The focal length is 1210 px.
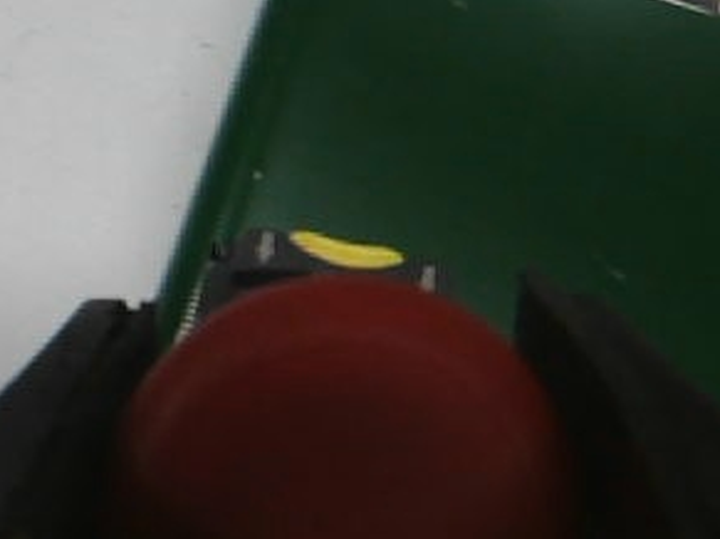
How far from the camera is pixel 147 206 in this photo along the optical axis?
0.895ft

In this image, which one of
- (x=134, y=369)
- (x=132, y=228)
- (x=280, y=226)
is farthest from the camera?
(x=132, y=228)

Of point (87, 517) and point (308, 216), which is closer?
point (87, 517)

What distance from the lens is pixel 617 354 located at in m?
0.108

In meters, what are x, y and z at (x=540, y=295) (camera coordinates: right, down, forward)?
(0.018, 0.002, 0.122)

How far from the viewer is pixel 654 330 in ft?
0.699

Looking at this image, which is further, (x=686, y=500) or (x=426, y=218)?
(x=426, y=218)

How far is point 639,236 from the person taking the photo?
0.215 m

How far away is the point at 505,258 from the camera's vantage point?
0.692 ft

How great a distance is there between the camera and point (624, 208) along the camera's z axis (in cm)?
21.5

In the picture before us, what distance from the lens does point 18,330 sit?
266 millimetres

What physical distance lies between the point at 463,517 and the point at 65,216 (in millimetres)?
189

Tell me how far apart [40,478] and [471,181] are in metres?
0.134

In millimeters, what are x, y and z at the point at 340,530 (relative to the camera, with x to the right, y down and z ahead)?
(-2, 20, 98)

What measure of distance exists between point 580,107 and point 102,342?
0.415 feet

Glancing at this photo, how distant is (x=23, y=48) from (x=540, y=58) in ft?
0.408

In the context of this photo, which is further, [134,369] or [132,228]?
[132,228]

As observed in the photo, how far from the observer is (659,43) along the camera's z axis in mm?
219

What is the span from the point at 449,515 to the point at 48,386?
1.35 inches

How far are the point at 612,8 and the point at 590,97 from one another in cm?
1.8

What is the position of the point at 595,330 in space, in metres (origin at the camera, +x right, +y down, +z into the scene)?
(0.022, 0.005, 0.114)

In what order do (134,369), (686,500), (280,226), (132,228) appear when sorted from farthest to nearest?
1. (132,228)
2. (280,226)
3. (134,369)
4. (686,500)

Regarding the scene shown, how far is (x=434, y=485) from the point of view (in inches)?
3.90
